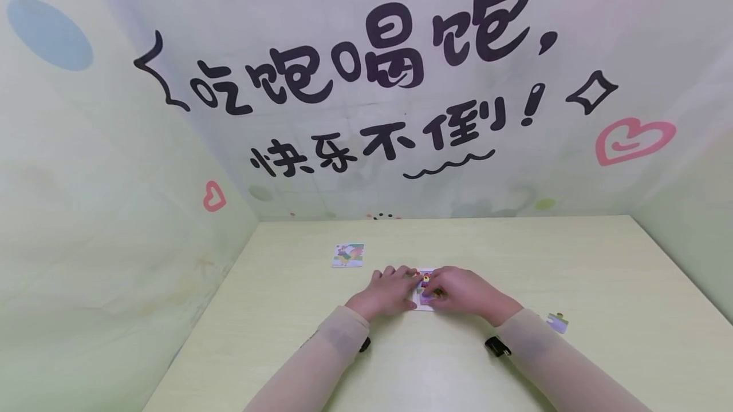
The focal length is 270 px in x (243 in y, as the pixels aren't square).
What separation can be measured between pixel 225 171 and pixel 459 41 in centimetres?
57.9

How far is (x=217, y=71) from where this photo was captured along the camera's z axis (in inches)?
18.87

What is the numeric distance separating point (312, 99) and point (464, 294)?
18.82 inches

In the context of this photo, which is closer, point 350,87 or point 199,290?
point 350,87

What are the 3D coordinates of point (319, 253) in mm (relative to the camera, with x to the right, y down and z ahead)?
(-126, 142, 699)

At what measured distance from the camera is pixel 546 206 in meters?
0.652

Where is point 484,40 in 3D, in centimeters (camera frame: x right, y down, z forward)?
(17.6, -27.5, 40.2)

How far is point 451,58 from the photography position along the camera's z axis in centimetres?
42.0

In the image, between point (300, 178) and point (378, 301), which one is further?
point (300, 178)

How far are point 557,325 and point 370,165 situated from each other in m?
0.490

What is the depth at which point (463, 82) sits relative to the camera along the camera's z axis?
17.80 inches

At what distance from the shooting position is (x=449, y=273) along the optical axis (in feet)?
1.614

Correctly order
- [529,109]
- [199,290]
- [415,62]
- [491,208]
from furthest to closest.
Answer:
[491,208]
[199,290]
[529,109]
[415,62]

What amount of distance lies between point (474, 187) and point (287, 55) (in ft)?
1.620

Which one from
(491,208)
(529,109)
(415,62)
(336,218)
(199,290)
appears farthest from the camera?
(336,218)

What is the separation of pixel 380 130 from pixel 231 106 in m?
0.300

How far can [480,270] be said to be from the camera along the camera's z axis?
0.589m

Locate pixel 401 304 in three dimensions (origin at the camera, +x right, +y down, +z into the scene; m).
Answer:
(0.064, 0.207, 0.498)

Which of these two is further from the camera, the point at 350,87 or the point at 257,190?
the point at 257,190

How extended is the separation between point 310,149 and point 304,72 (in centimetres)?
17.6

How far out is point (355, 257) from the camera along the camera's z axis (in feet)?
2.180

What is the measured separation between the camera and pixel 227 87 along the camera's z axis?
50.0 cm

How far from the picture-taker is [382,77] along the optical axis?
1.496 ft
